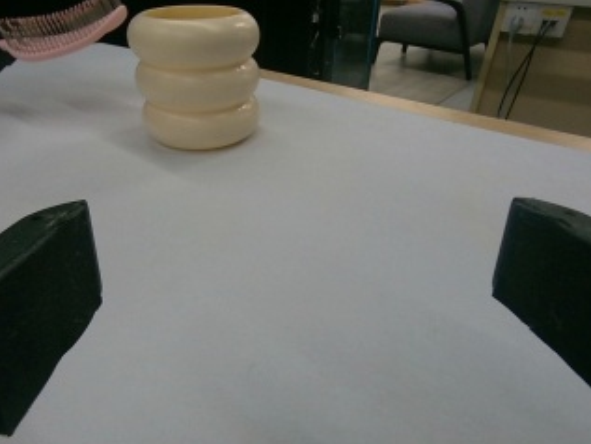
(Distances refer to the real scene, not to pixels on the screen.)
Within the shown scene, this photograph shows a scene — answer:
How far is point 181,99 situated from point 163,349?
0.203 metres

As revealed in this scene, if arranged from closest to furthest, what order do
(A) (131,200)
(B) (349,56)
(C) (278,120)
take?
1. (A) (131,200)
2. (C) (278,120)
3. (B) (349,56)

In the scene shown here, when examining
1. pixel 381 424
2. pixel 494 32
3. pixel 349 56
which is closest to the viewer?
pixel 381 424

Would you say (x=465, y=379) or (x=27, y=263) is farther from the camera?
(x=465, y=379)

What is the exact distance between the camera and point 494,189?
0.971ft

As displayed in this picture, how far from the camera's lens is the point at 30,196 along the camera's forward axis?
26.7 centimetres

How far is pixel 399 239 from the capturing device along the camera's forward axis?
9.59 inches

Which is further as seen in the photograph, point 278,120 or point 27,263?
point 278,120

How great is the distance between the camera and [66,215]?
7.6 centimetres

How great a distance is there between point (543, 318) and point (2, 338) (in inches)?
3.85

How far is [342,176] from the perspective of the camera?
0.306 metres

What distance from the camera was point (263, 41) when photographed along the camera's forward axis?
4.831 ft

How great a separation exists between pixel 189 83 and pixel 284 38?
1355 mm

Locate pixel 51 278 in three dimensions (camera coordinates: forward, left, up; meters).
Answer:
(0.070, 0.044, -0.010)

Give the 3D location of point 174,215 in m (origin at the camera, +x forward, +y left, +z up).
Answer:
(0.256, 0.078, 0.004)

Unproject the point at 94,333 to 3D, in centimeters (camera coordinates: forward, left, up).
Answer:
(17.7, 9.1, -5.0)

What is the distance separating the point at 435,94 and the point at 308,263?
291.7 cm

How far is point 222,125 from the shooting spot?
12.78 inches

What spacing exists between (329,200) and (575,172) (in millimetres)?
196

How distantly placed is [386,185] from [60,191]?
23.3 centimetres

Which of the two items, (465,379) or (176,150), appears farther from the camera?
(176,150)

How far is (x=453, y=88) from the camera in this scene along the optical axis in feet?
9.660

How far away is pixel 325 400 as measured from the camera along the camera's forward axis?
0.156 metres
